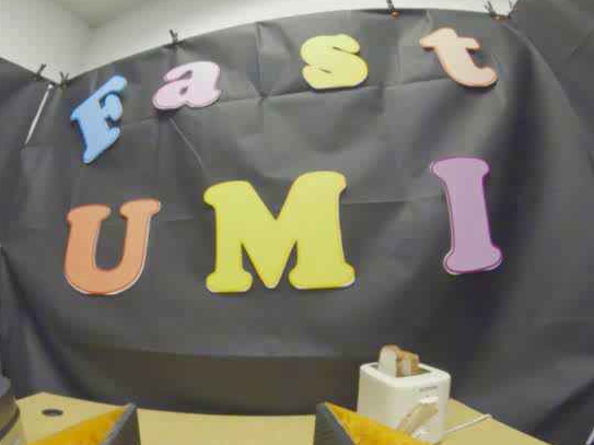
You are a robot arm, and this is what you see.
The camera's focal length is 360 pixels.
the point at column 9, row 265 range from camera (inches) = 36.6
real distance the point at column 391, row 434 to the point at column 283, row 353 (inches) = 27.5
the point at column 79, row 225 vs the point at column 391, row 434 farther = point at column 79, row 225
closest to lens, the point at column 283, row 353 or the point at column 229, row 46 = point at column 283, row 353
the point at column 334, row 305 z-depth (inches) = 30.8
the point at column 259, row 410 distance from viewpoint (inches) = 29.0
